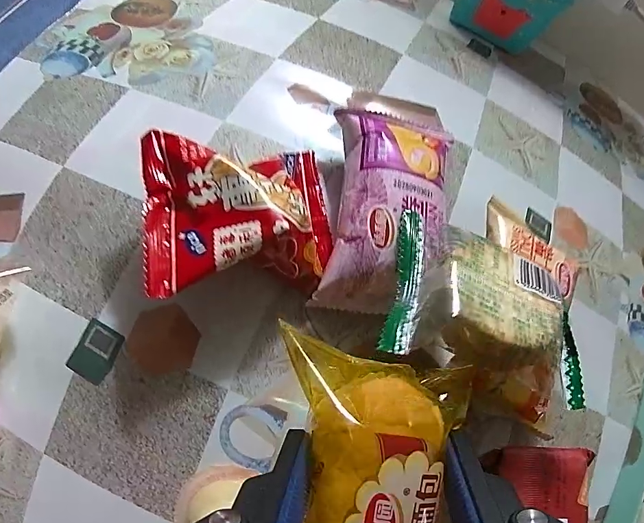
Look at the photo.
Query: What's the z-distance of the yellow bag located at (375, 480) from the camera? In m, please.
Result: I'd estimate 0.093 metres.
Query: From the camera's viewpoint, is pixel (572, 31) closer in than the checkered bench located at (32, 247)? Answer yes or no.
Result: no
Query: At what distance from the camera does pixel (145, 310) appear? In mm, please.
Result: About 167 millimetres from the camera.
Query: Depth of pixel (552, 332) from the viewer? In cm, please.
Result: Around 13.8 centimetres.
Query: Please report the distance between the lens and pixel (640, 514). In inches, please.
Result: Close to 6.3 inches.
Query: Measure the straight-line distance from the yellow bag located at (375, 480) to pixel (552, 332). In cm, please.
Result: Looks like 9.0 centimetres.
